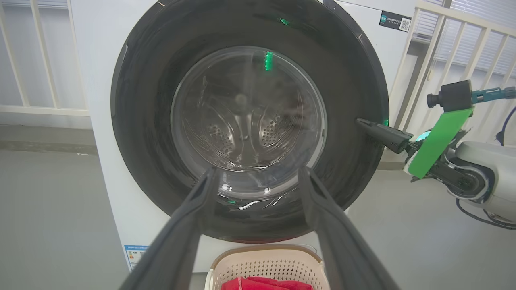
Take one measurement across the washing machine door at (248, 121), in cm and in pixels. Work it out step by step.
Physical size ≈ 49.6 cm
Opposite edges: (112, 121), (388, 121)
Size in the image = 388 - 112 = 276 px
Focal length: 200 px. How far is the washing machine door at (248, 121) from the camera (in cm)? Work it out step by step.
Depth = focal length · physical size / size in the image = 200 · 49.6 / 276 = 35.9 cm
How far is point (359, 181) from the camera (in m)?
0.397
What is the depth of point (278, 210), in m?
0.457
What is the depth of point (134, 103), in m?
0.340
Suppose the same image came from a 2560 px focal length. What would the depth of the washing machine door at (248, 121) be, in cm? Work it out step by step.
Depth = focal length · physical size / size in the image = 2560 · 49.6 / 276 = 460.1 cm
